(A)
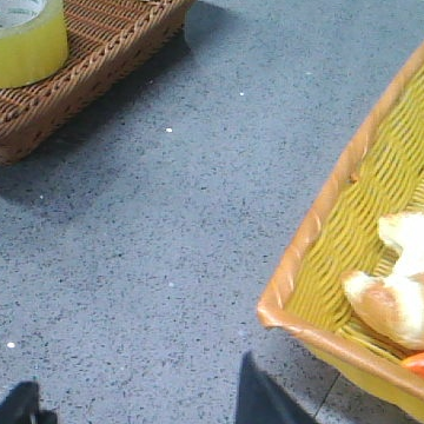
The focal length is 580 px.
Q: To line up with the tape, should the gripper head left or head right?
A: Left
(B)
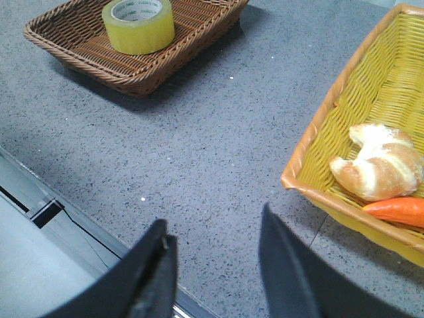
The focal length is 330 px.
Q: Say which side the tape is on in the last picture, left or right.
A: Left
